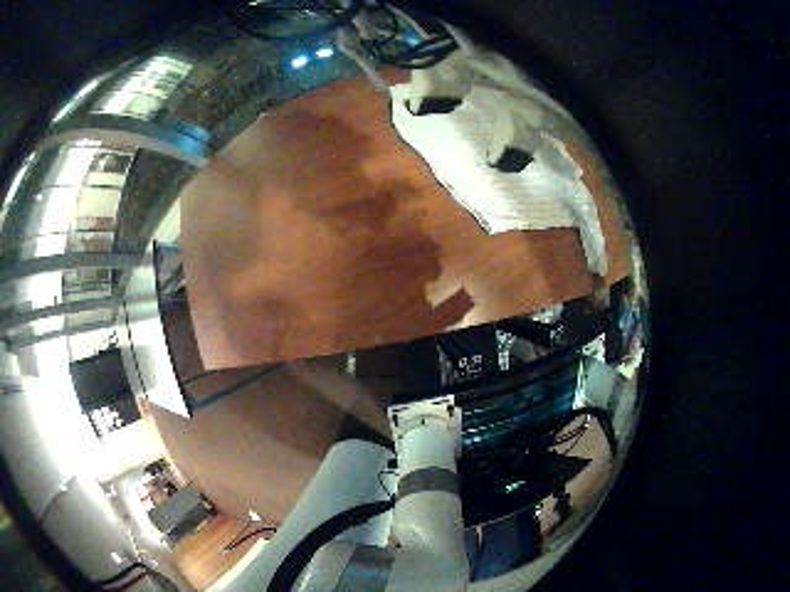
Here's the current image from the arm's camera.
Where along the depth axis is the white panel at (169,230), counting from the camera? ~27 in.
